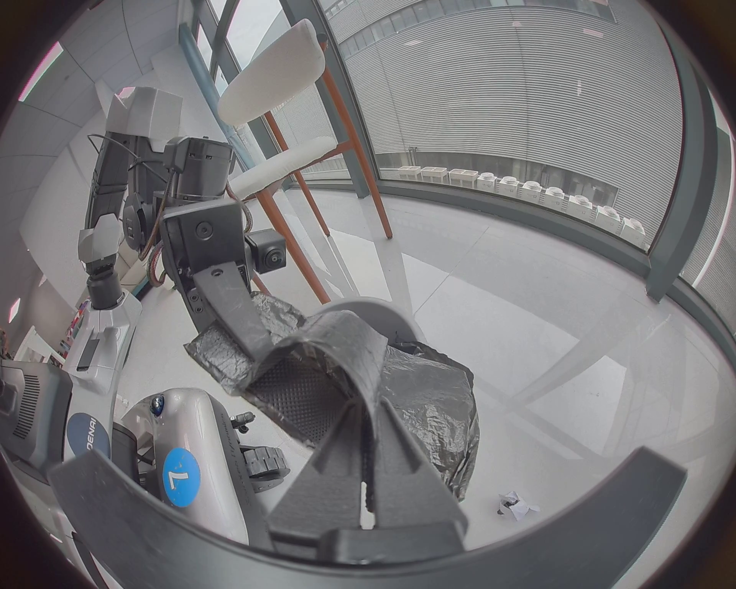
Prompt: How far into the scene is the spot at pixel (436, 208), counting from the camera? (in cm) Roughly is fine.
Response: About 84 cm.

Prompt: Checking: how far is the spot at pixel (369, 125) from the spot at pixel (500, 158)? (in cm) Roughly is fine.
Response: Estimated: 71 cm.

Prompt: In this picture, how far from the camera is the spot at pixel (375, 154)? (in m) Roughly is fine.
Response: Looks like 1.02 m.

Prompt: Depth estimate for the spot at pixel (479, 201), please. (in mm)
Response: Around 706 mm.

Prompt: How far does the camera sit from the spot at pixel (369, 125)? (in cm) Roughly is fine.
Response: 88 cm.

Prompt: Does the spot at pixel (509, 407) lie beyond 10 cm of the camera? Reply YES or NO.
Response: YES

